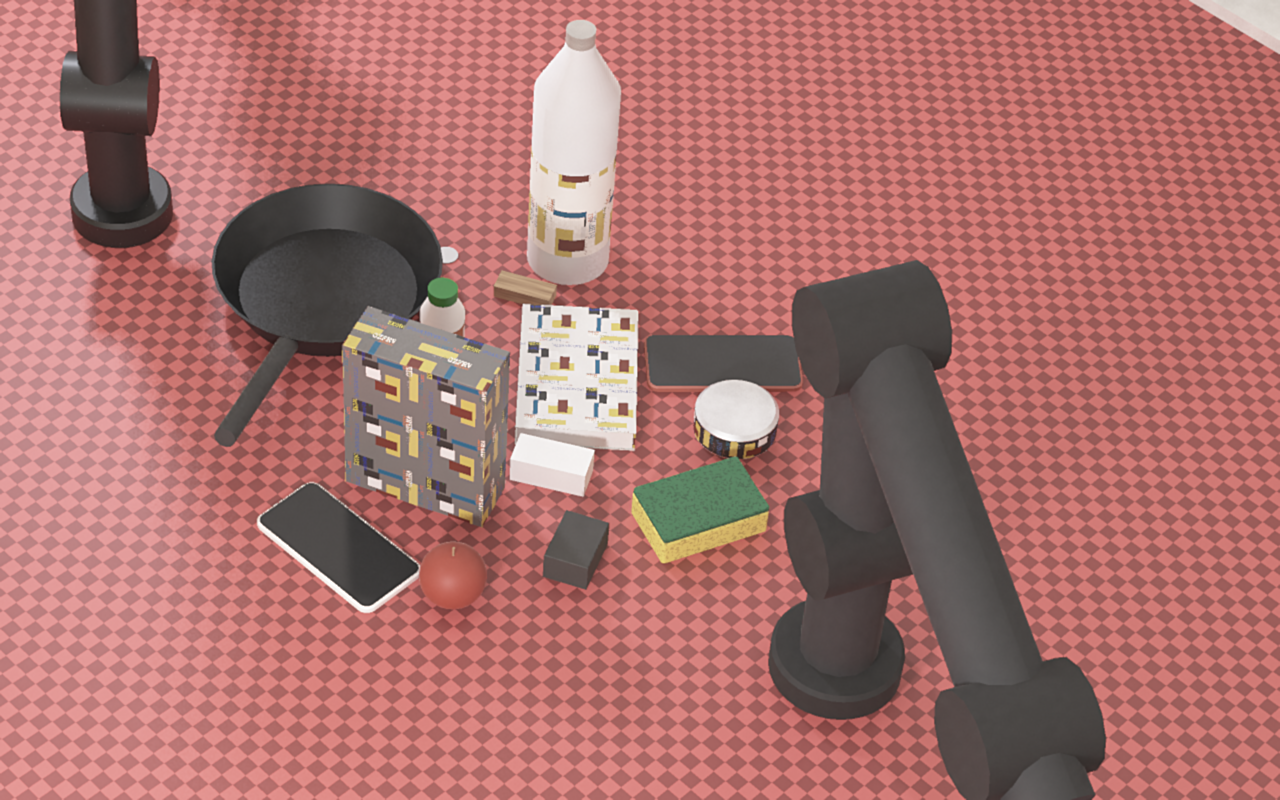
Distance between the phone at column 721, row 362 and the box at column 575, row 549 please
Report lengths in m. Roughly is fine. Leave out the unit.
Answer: 0.3
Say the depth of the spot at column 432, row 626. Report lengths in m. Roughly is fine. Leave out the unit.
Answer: 2.6
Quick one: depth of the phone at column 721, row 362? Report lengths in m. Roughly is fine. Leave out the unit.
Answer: 2.9
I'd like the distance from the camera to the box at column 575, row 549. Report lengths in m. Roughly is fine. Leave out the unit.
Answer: 2.6
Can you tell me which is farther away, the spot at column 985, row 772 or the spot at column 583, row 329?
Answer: spot at column 583, row 329
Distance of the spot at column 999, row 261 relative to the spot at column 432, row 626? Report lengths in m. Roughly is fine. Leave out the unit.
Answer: 0.8
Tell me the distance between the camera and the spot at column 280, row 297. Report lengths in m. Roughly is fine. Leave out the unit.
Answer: 2.9
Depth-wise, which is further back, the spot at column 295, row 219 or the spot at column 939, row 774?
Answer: spot at column 295, row 219
